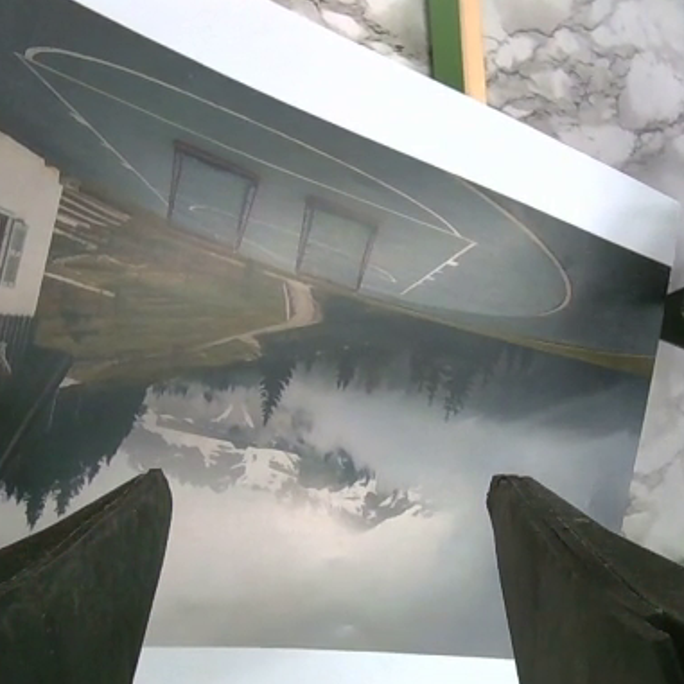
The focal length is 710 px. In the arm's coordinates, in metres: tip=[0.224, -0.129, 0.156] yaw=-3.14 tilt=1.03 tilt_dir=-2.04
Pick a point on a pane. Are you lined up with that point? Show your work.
Pane: pixel (210, 194)
Spot straight below the gripper: (125, 456)
Gap right in the picture ≈ 0.032 m
Gap up in the picture ≈ 0.101 m
Picture right, in the arm's axes = (cos(yaw), sin(yaw)) = (cos(-3.14), sin(-3.14)) = (-1.000, -0.002)
Picture up, in the arm's axes = (-sin(yaw), cos(yaw)) = (0.002, -1.000)
Move = gap right × picture right + gap up × picture up = 0.032 × (-1.000, -0.002) + 0.101 × (0.002, -1.000) = (-0.032, -0.101) m
Target = tip + move = (0.224, -0.129) + (-0.032, -0.101) = (0.192, -0.230) m
Length of the move = √((-0.032)² + (-0.101)²) = 0.106 m
Lined up (within 0.02 m)? 0.106 ≥ 0.02, so no
